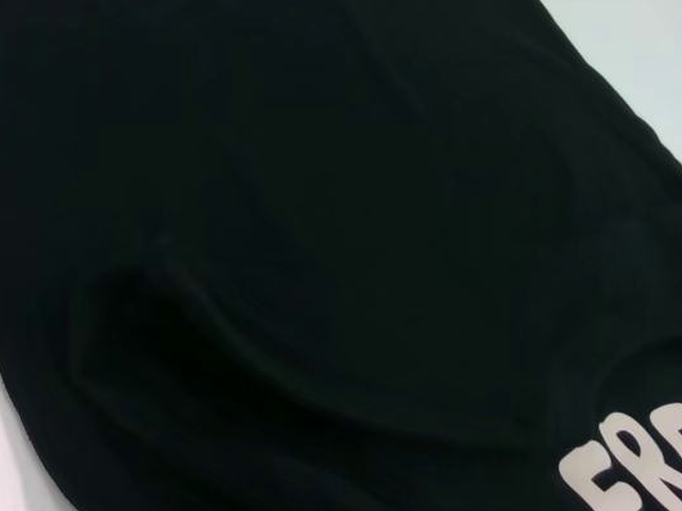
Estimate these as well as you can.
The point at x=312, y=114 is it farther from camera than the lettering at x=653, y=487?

yes

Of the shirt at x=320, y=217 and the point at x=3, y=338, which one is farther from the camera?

the shirt at x=320, y=217

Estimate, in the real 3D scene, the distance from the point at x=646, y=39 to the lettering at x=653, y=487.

57.3 centimetres

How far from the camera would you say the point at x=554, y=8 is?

69.7 centimetres

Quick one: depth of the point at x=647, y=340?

39.5 centimetres

